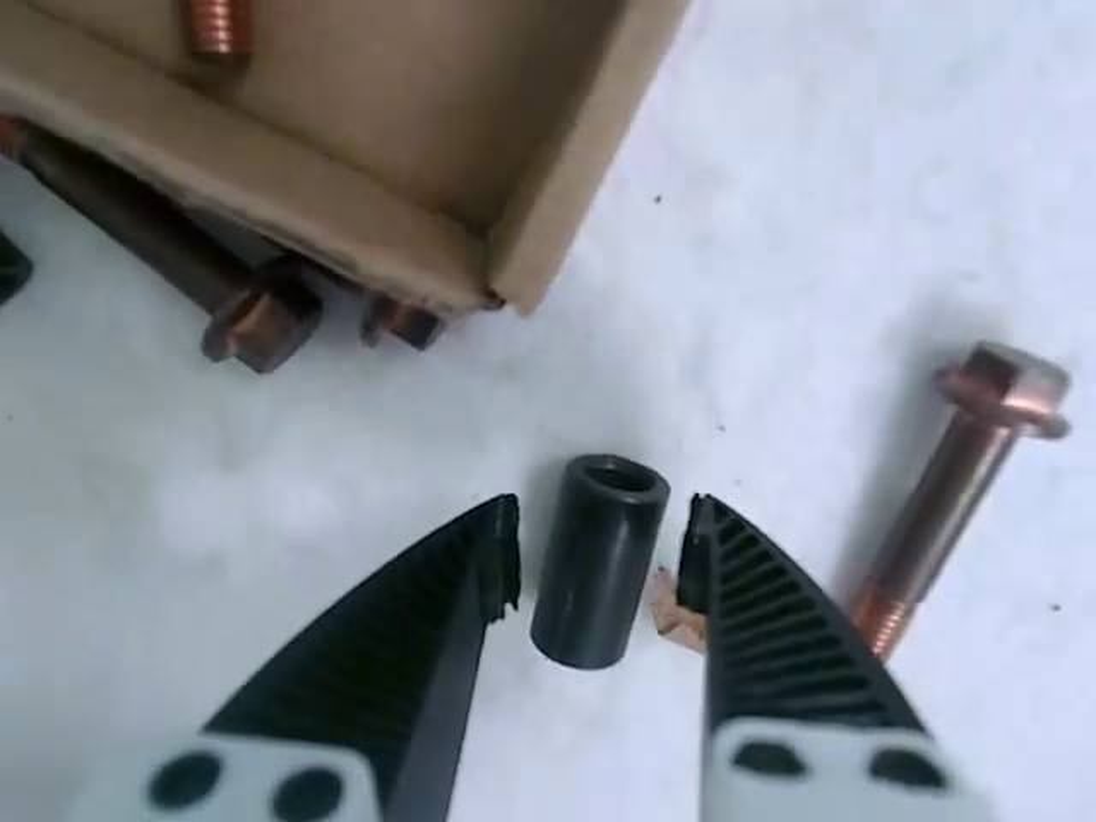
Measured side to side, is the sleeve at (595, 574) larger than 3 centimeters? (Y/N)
N
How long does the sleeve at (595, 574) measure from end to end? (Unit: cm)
4.0 centimeters
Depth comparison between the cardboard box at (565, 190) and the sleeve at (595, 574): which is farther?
the sleeve
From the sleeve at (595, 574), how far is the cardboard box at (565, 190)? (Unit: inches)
2.8 inches
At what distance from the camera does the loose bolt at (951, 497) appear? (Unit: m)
0.140 meters
